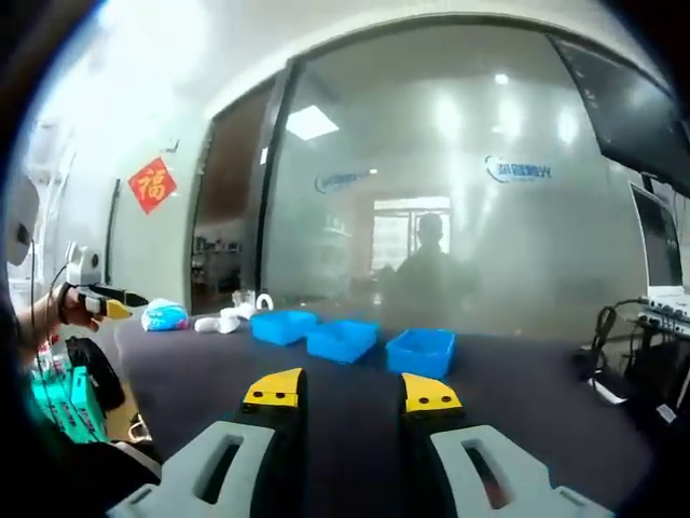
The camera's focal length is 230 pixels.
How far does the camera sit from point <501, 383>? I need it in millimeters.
299 millimeters, roughly.
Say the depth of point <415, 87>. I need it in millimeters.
Somewhere near 684 millimeters.
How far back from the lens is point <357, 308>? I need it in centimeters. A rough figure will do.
It's about 79 centimeters away.
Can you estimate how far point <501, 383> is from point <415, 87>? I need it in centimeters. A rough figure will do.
It comes to 99 centimeters.
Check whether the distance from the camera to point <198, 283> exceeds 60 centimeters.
Yes.
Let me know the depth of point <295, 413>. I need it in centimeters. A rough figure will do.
That's 7 centimeters.
